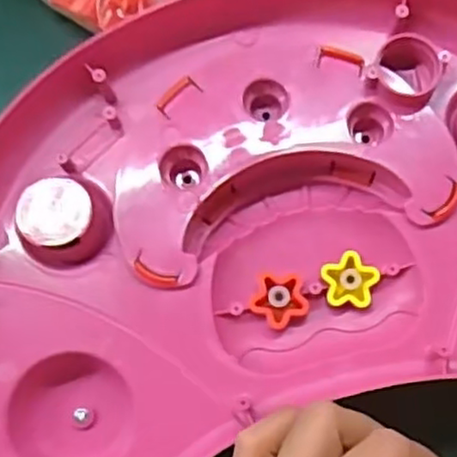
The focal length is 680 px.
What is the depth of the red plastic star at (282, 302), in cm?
31.8
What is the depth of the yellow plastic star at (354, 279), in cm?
32.0
